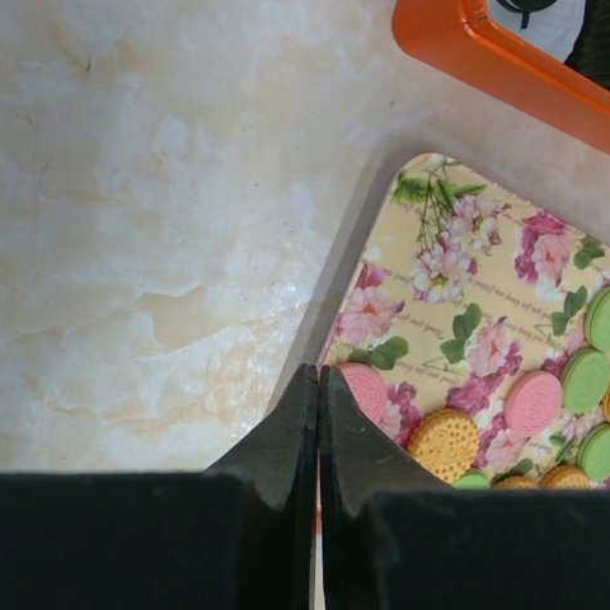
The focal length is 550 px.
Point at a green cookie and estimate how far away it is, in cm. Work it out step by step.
Location: (589, 369)
Endpoints: (570, 409), (599, 352)
Size in the image = √((599 − 570)² + (409 − 352)²) = 64 px
Actual size ≈ 4.3 cm
Distance from the camera = focal length × actual size ÷ size in the image = 550 × 4.3 ÷ 64 = 37.0 cm
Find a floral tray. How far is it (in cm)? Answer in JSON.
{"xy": [479, 278], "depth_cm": 31.6}
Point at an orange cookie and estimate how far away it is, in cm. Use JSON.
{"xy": [442, 447], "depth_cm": 32.2}
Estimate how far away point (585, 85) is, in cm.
24.2
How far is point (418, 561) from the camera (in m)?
0.031
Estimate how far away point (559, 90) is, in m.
0.249
